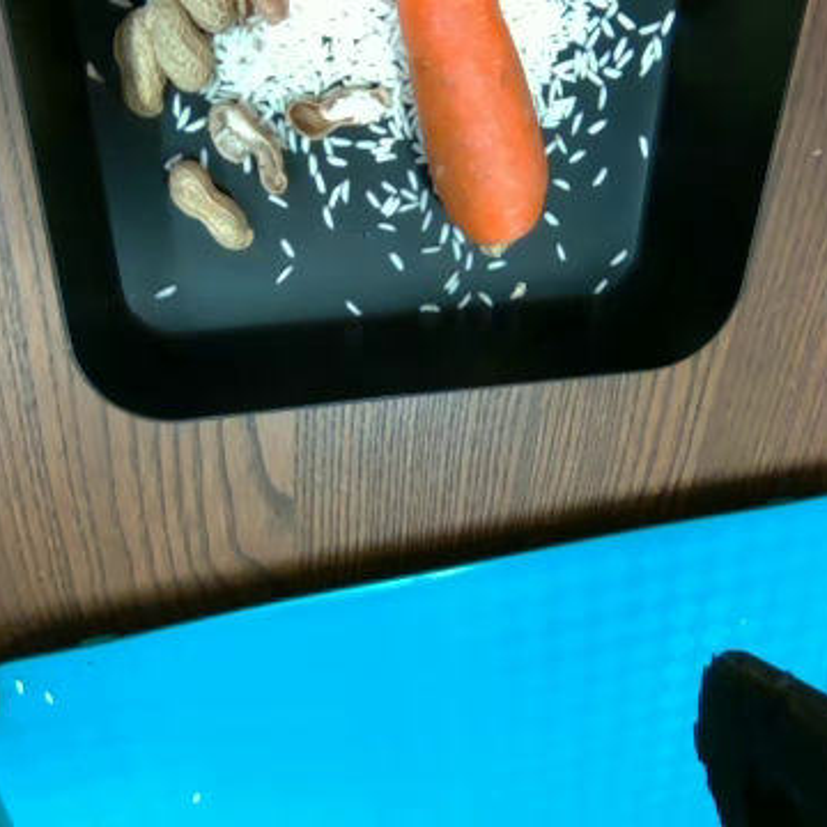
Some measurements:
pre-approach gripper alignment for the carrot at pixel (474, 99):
Right 3.2 cm, then up 6.1 cm.
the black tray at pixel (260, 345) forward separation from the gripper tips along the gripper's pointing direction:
14.5 cm.
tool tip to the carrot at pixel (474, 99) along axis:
13.2 cm.
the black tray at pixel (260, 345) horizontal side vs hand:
Left.
